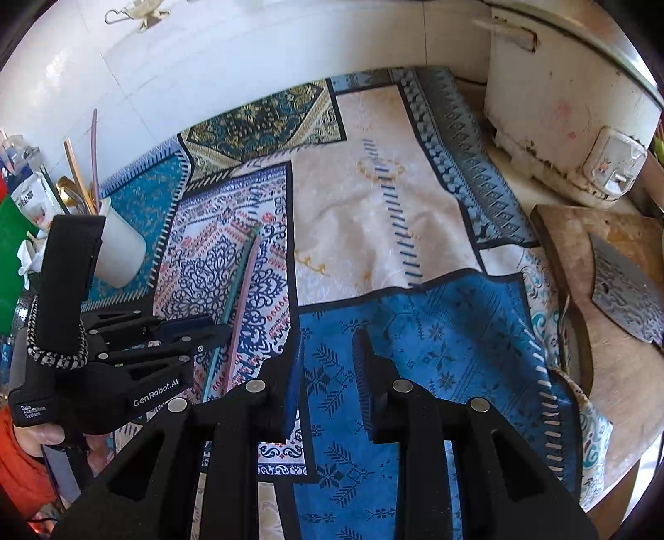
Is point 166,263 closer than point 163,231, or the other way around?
point 166,263

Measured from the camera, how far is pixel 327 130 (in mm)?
316

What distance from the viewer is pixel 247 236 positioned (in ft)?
0.84

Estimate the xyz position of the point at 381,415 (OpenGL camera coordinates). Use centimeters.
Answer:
(1.7, -4.4, -7.0)

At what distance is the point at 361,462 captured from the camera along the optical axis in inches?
5.65

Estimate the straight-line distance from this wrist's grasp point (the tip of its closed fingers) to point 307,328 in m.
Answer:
0.07

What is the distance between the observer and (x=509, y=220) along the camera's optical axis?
0.21 m

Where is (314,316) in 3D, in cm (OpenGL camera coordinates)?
(-0.8, -3.3, -20.1)

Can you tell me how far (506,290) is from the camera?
175 millimetres

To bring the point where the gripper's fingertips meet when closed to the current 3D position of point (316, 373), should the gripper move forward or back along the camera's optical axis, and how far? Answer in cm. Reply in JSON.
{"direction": "forward", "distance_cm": 5.2}

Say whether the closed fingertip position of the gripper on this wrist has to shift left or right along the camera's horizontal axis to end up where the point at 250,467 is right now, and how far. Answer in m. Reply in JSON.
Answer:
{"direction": "left", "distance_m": 0.020}

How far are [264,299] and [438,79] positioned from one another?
363 millimetres

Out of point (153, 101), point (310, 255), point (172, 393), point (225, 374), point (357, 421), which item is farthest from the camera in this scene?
point (153, 101)

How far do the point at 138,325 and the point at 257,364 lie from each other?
101 millimetres

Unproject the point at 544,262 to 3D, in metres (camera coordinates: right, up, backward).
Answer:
(0.210, 0.011, -0.177)

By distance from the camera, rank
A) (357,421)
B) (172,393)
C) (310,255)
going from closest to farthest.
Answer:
(172,393) → (357,421) → (310,255)

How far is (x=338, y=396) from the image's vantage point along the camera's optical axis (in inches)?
6.68

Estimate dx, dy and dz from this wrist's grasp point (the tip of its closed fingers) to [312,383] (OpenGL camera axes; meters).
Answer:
(-0.010, -0.044, -0.049)

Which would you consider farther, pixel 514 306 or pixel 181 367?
pixel 514 306

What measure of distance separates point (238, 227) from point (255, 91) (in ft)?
0.70

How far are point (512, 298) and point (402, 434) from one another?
0.571 feet

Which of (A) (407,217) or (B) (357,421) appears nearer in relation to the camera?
(B) (357,421)

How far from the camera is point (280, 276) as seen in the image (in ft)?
0.72

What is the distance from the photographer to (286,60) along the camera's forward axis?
0.830ft

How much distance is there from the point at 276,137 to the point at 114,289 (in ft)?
1.06

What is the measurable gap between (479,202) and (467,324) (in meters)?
0.14

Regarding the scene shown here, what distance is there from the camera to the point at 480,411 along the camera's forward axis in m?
0.06
